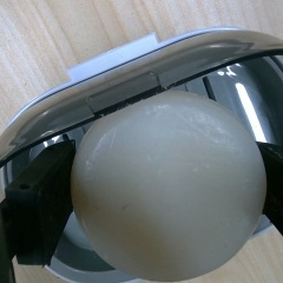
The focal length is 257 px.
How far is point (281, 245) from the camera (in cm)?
17.2
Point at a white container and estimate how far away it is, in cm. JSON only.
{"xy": [124, 56], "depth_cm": 13.3}
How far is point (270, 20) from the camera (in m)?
0.135
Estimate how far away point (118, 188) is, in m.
0.078
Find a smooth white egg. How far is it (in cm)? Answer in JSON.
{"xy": [169, 177], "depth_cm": 7.7}
